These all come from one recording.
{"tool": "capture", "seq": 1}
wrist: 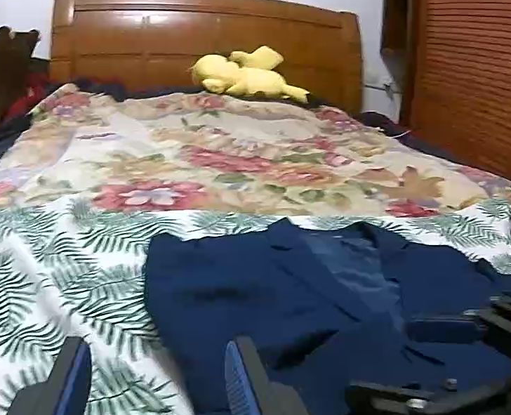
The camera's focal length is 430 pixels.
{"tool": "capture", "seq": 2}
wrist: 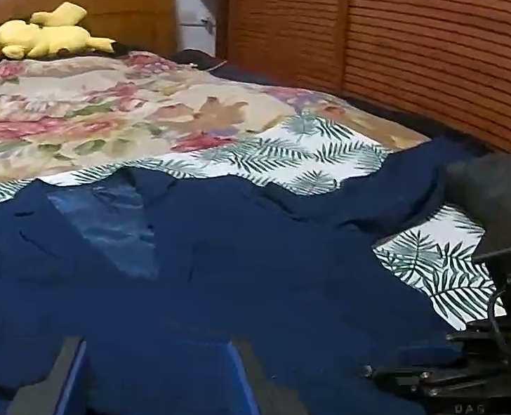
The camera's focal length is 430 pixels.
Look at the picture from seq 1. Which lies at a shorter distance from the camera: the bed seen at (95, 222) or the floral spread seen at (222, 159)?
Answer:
The bed, by the look of it.
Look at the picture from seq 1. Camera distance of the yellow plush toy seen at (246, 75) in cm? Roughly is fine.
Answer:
The depth is 175 cm.
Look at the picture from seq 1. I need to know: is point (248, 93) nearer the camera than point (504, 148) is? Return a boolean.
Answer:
false
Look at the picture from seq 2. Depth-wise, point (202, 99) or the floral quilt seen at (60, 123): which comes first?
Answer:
The closer one is the floral quilt seen at (60, 123).
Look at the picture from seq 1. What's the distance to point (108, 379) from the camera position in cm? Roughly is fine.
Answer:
It's about 31 cm away.
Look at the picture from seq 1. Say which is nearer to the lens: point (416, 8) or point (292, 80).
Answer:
Looks like point (416, 8).
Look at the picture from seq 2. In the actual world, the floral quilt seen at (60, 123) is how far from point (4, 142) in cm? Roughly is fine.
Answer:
~16 cm
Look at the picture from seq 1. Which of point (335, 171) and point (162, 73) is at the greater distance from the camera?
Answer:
Point (162, 73).
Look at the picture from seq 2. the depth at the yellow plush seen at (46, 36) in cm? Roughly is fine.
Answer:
About 145 cm.
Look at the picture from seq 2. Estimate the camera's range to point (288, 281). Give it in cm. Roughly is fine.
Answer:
Roughly 40 cm from the viewpoint.
